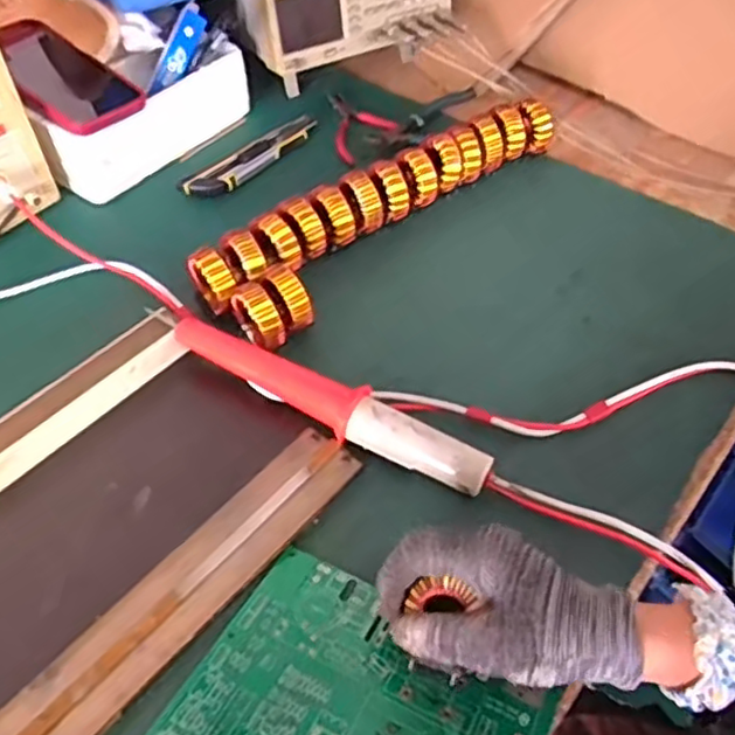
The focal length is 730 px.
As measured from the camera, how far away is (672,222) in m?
0.65

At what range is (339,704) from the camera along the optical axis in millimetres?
392

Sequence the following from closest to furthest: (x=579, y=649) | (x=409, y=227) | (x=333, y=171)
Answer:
(x=579, y=649), (x=409, y=227), (x=333, y=171)

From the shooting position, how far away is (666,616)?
372 mm

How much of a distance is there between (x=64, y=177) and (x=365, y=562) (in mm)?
468

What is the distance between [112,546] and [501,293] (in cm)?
35.0

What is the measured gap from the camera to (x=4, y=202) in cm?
63.1

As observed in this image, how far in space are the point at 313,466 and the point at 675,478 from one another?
9.72 inches

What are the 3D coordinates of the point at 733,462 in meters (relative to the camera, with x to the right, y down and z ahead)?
(0.420, 0.108, 0.822)

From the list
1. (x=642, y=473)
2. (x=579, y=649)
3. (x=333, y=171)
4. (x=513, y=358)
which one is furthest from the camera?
(x=333, y=171)

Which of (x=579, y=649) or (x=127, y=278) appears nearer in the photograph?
(x=579, y=649)

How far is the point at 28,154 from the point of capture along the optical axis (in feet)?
2.10

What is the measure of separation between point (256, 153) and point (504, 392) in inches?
13.59

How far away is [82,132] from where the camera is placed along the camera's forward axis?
64.6 centimetres

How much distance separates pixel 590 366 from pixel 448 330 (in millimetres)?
119

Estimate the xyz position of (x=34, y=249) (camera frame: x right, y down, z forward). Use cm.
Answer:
(-27.6, -9.8, 62.5)

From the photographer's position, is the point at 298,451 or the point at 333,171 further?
the point at 333,171

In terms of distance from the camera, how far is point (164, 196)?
70.4cm

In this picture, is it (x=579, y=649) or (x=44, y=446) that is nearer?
(x=579, y=649)

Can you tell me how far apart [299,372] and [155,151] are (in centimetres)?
32.8

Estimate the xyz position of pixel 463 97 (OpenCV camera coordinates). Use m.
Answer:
(0.108, -0.301, 0.816)

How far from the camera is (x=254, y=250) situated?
23.10 inches

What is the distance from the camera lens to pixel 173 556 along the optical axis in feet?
1.51
